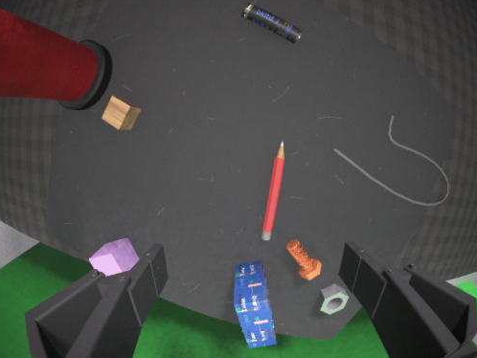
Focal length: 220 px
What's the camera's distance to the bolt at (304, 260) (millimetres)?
232 millimetres
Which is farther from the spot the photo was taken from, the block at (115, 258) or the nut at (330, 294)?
the nut
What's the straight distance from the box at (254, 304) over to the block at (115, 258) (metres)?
0.162 metres
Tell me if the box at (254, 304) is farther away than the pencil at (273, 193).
no
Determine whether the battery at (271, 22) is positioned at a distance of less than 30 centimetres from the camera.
yes
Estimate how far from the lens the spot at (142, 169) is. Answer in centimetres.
23.1 centimetres
